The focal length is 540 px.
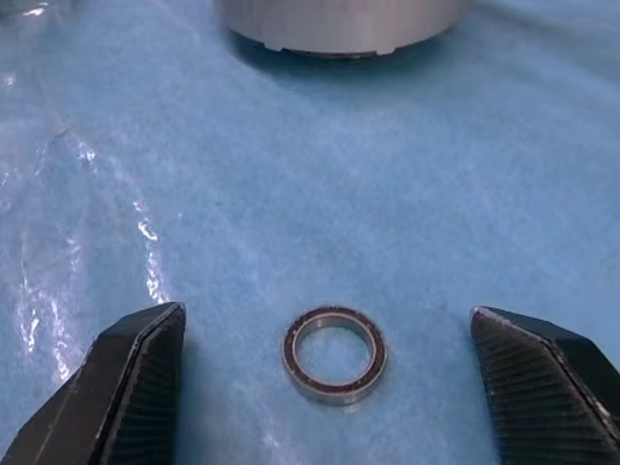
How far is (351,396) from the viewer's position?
0.322 feet

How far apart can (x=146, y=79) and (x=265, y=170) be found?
6.0 cm

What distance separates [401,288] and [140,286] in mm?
57

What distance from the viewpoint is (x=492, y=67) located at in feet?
0.59

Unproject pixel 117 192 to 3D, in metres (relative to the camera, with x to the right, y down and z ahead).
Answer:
(-0.049, -0.010, 0.135)

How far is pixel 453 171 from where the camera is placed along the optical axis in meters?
0.14

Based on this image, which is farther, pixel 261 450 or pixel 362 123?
pixel 362 123

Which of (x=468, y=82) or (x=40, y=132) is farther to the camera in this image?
(x=468, y=82)

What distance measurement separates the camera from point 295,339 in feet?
0.35

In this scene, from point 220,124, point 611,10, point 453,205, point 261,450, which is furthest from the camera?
point 611,10

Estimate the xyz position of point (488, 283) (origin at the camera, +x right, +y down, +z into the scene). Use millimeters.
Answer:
(38, 11, 119)

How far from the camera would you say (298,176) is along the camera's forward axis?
5.55 inches

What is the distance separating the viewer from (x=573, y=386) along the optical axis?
0.237ft

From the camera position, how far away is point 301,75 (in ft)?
0.57

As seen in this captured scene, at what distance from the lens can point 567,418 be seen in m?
0.07

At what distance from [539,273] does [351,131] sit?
0.06 meters

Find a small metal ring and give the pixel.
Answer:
[337,354]
